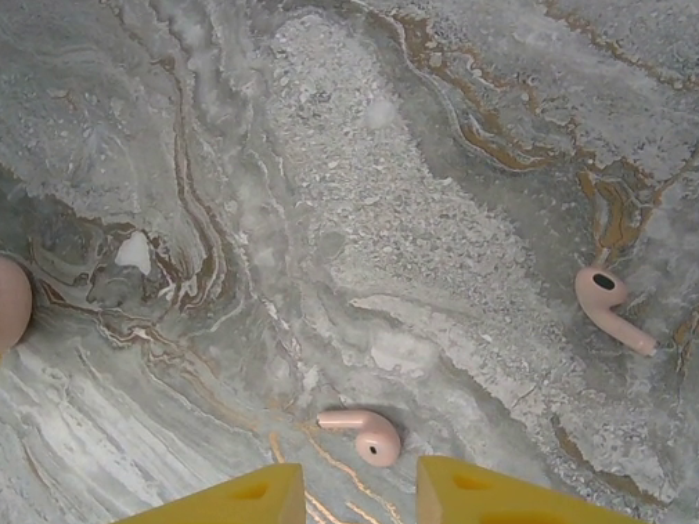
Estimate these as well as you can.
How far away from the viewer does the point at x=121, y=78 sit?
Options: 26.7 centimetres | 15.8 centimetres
26.7 centimetres

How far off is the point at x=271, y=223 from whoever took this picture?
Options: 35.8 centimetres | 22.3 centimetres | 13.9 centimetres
22.3 centimetres

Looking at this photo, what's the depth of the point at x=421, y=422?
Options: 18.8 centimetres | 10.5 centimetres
18.8 centimetres

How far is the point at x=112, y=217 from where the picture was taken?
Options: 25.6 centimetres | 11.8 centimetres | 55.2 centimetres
25.6 centimetres

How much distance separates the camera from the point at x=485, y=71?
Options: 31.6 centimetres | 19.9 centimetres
19.9 centimetres

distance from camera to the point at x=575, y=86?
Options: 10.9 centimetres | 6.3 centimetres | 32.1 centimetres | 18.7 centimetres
18.7 centimetres

